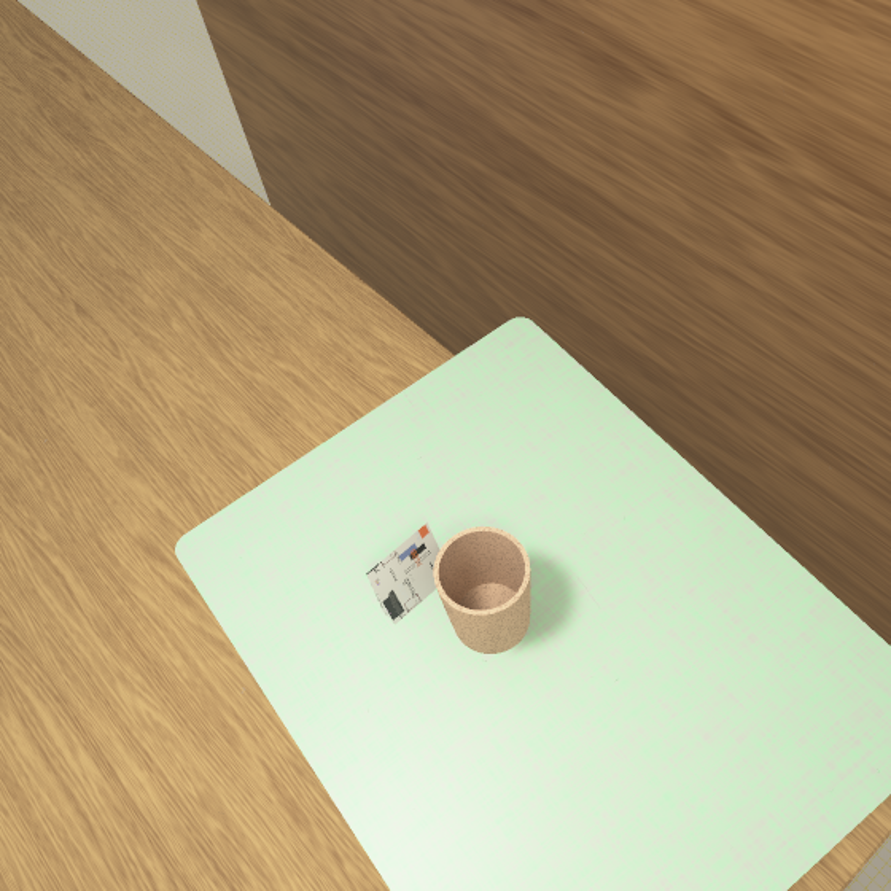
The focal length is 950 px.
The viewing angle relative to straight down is 33 degrees.
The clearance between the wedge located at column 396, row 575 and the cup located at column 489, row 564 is 16 mm.
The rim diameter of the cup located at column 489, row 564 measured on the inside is 57 mm.
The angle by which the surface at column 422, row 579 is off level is 77 degrees.
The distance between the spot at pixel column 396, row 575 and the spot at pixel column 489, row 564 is 66 mm.
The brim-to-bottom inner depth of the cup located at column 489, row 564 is 76 mm.
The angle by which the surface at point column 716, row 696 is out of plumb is 90 degrees.
